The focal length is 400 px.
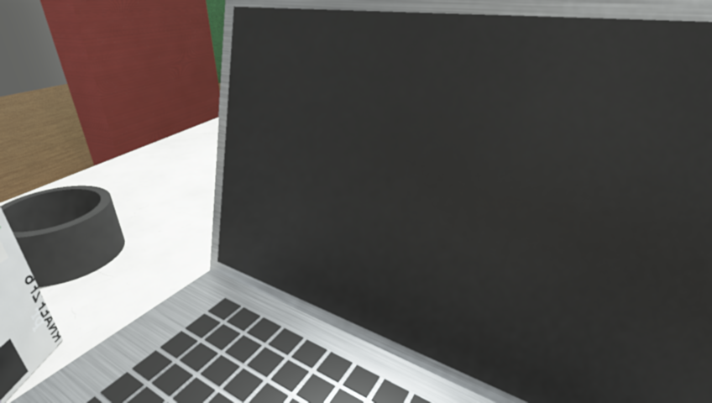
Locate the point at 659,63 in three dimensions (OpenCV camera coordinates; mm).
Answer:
(125, -57, 164)

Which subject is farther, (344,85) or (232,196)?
(232,196)

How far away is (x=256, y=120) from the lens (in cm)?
27.8

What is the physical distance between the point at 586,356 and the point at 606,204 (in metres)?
0.076

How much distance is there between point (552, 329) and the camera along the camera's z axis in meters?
0.200

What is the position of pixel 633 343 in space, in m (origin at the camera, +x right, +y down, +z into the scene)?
(0.128, 0.066, 0.184)

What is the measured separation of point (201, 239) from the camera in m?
0.386

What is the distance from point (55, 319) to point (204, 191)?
216 mm

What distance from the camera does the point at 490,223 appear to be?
20.8 centimetres

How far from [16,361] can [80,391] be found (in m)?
0.050

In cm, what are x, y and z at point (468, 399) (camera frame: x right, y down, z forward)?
(6.3, 11.1, 22.3)

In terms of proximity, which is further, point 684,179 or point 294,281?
point 294,281

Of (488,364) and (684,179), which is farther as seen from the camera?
(488,364)

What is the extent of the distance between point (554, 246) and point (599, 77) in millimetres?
80

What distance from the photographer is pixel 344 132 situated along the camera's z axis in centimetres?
24.4

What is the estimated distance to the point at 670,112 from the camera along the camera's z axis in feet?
0.541

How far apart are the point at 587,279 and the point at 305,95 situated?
0.189 metres

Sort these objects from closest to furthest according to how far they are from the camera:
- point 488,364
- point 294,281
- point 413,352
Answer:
point 488,364 < point 413,352 < point 294,281

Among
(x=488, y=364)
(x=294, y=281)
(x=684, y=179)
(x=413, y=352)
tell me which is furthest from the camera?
(x=294, y=281)

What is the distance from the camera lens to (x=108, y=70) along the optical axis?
1.805 meters

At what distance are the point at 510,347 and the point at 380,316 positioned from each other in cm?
7.7

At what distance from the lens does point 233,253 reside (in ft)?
1.015

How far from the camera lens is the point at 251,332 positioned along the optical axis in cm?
26.4
